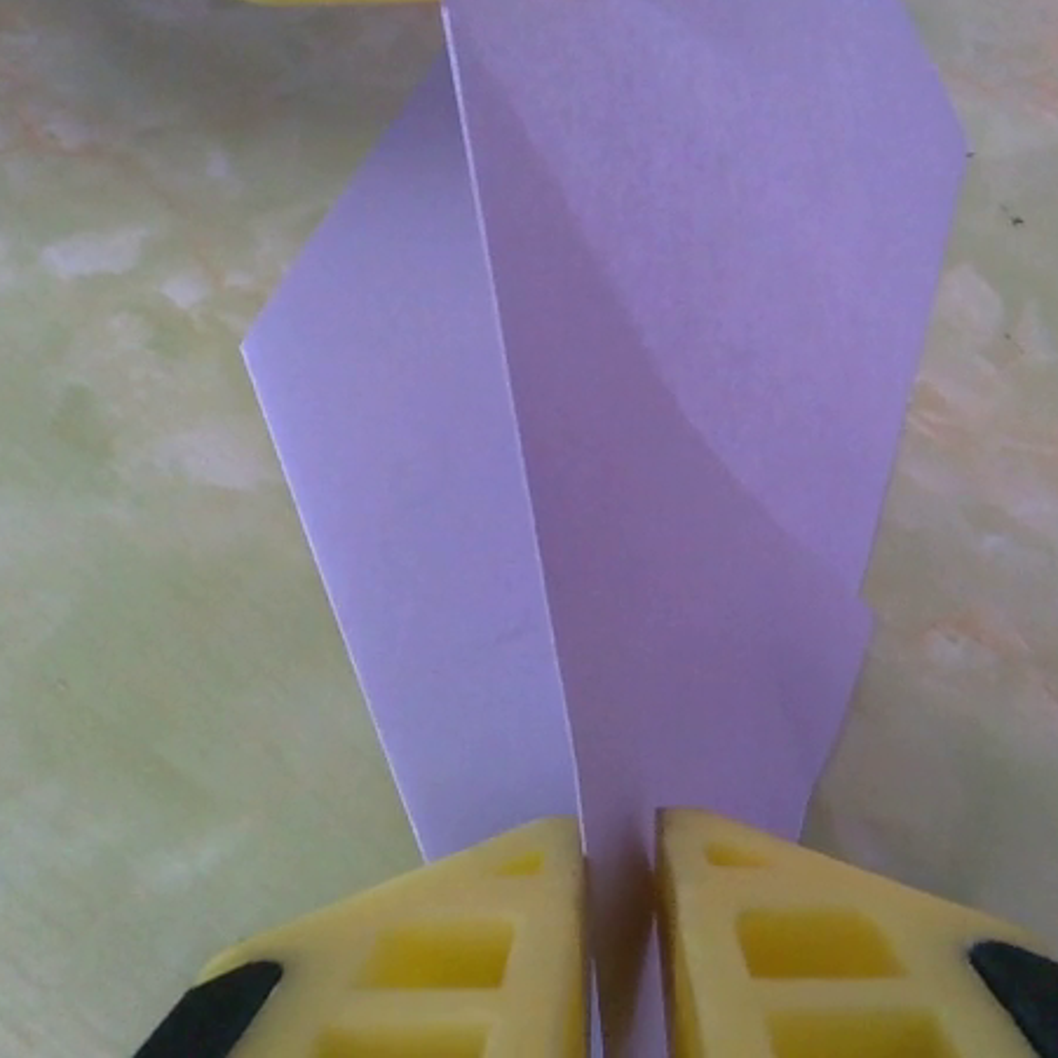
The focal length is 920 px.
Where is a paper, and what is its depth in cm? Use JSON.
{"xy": [582, 390], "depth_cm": 13.3}
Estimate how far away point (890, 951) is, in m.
0.067
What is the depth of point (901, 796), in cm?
12.7
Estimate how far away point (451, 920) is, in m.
0.071
